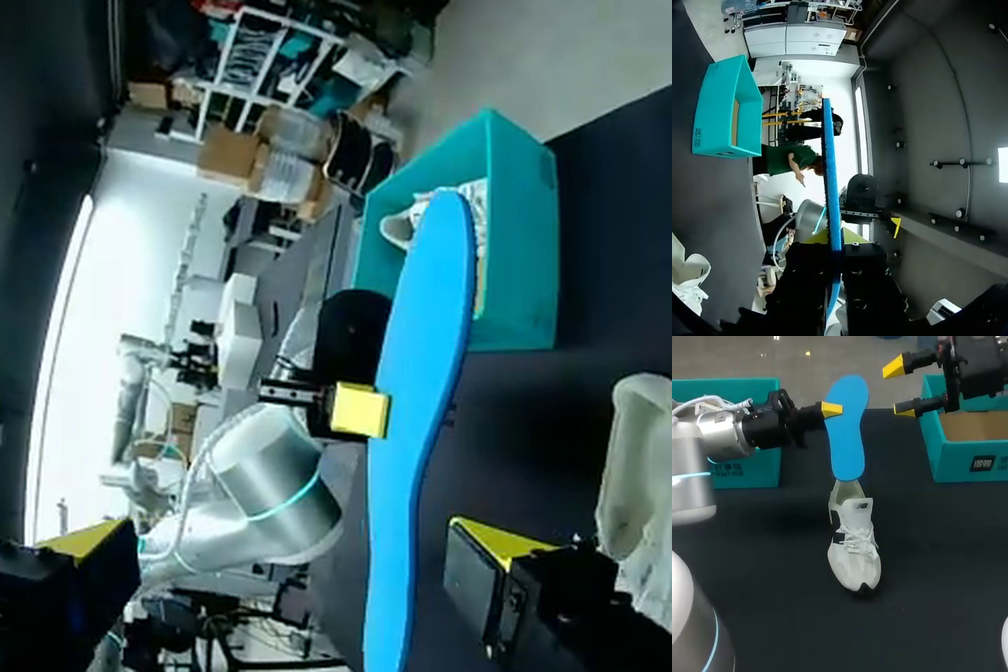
depth of point x=430, y=576 = 0.6 m
farthest of point x=2, y=74 and the insole located at x=414, y=420 = Point x=2, y=74
point x=259, y=340/point x=403, y=500 closer to camera = Point x=403, y=500
point x=89, y=60 vs point x=19, y=253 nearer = Point x=89, y=60
